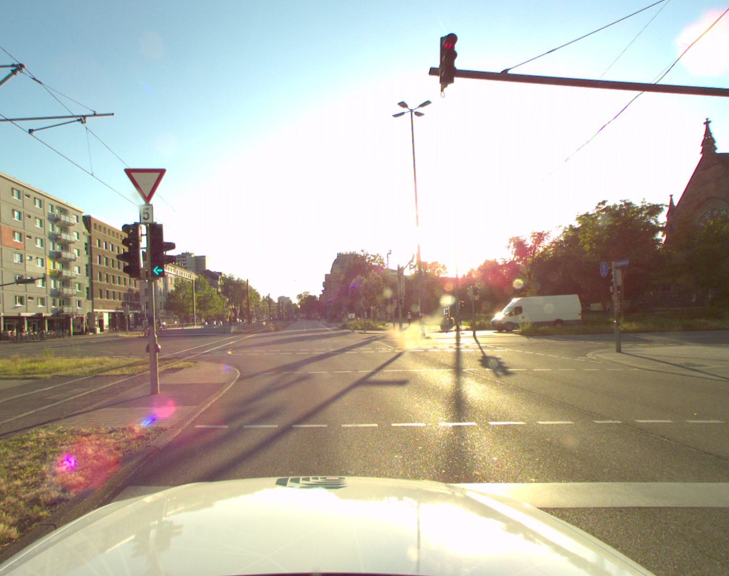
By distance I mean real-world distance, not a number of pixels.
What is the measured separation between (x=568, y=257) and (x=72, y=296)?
73.6 m

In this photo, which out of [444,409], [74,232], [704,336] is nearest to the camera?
[444,409]

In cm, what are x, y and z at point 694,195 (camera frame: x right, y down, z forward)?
(5395, -1484, 8101)

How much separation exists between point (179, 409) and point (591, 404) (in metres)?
6.86

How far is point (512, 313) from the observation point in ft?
118

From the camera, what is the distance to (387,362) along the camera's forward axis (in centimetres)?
1410

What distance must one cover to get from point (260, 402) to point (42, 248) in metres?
66.2

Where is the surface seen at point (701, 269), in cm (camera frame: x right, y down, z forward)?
(3230, -157, 4706)

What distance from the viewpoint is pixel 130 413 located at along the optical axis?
629 cm

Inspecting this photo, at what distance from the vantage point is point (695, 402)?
8.00 meters

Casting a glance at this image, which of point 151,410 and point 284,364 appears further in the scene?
point 284,364

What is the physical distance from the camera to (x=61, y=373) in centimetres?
1147

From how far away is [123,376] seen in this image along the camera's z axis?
1115 cm

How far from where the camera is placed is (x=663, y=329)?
1129 inches

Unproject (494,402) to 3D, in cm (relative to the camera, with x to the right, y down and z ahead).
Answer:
(218, 196, 765)

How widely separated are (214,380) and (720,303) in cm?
6549

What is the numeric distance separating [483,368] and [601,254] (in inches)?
1656

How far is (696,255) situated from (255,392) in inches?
2059

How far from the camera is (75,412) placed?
253 inches

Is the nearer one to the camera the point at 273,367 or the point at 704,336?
the point at 273,367

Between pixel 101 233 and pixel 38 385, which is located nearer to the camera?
pixel 38 385

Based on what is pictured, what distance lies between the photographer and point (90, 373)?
39.1ft

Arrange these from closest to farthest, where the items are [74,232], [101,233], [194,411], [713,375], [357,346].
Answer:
1. [194,411]
2. [713,375]
3. [357,346]
4. [74,232]
5. [101,233]
